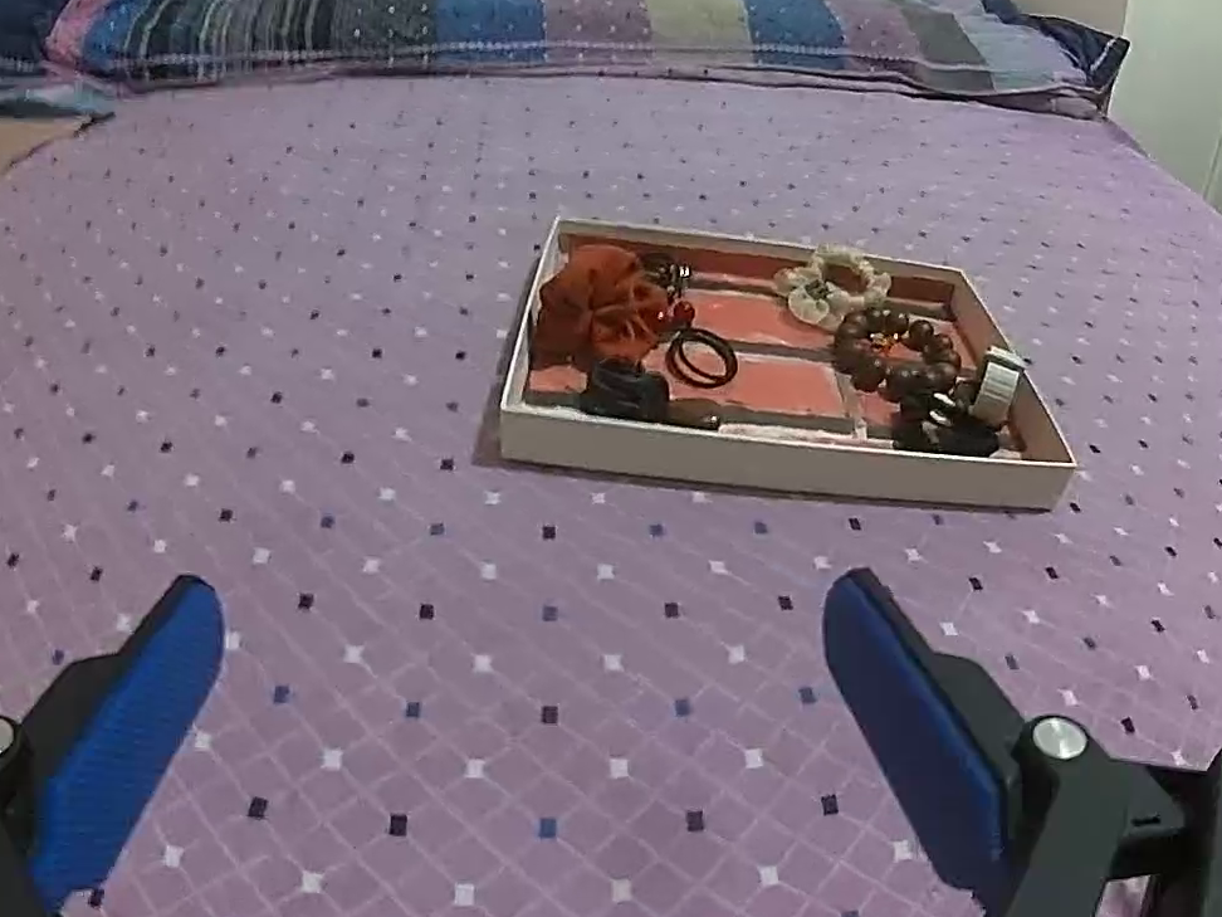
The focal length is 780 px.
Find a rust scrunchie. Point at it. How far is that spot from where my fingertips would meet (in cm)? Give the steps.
Where the fingertips would meet: pixel (516, 556), depth ≈ 13.1 cm
Rust scrunchie: pixel (596, 308), depth ≈ 46.8 cm
Forward = object depth - fingertip depth = 46.8 - 13.1 = 33.7 cm
Right of the fingertips ≈ 4.8 cm
Down from the fingertips ≈ -6.2 cm
Total distance = sqrt(forward^2 + right^2 + down^2) = sqrt(33.7^2 + 4.8^2 + (-6.2)^2) = 34.6 cm
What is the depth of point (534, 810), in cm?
24.6
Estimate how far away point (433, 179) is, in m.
0.74
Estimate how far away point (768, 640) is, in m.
0.31
